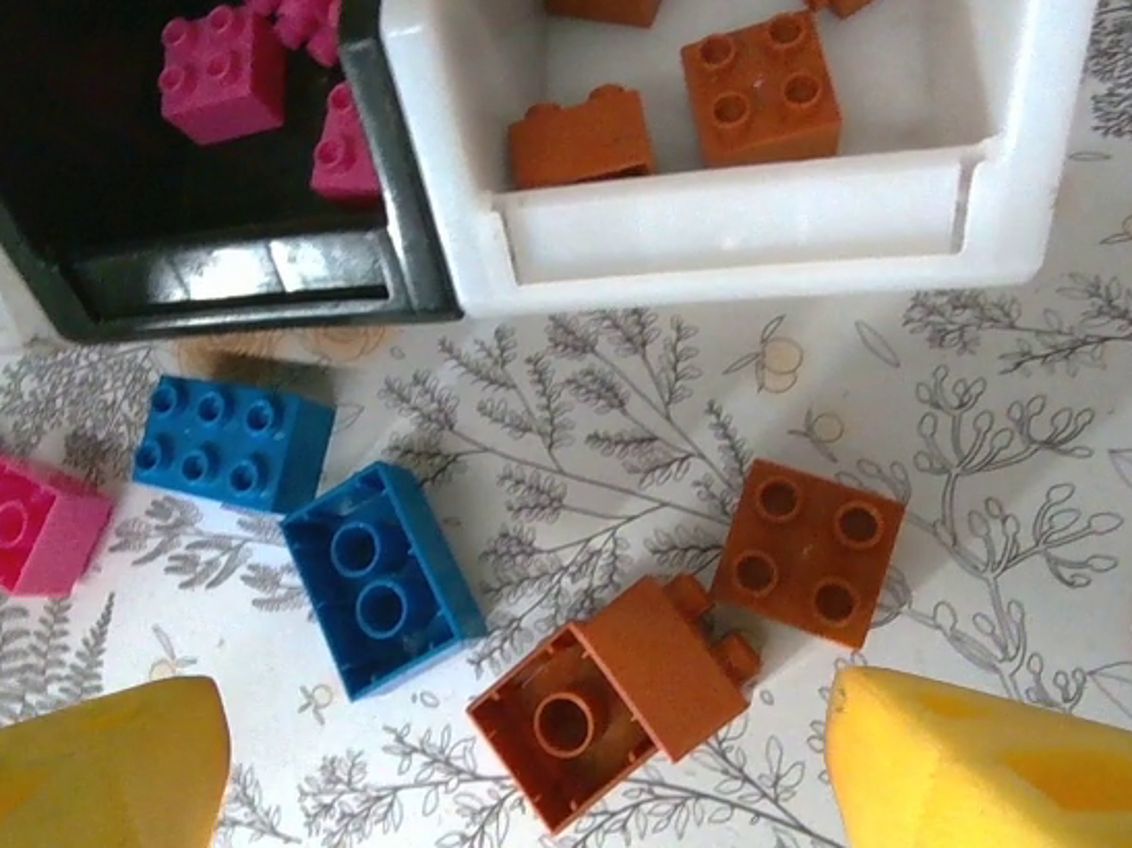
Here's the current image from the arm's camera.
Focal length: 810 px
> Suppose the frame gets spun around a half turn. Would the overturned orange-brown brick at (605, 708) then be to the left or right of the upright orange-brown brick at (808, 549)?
right
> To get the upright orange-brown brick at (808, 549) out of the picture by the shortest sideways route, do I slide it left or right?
right
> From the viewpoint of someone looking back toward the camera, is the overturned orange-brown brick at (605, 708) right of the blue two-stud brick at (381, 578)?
no
